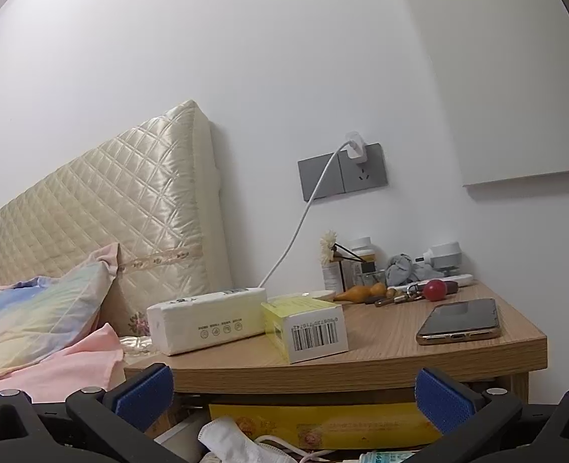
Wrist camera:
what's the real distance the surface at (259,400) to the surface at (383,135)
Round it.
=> 56 cm
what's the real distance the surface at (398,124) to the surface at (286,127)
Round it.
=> 24 cm
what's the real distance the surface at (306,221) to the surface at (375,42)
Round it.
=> 42 cm
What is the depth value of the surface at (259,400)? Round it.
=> 36 cm
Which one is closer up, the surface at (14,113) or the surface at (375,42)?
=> The surface at (375,42)
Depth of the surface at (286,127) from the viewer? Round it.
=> 79 cm
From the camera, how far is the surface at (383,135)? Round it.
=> 72 cm
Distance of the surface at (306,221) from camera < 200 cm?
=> Yes
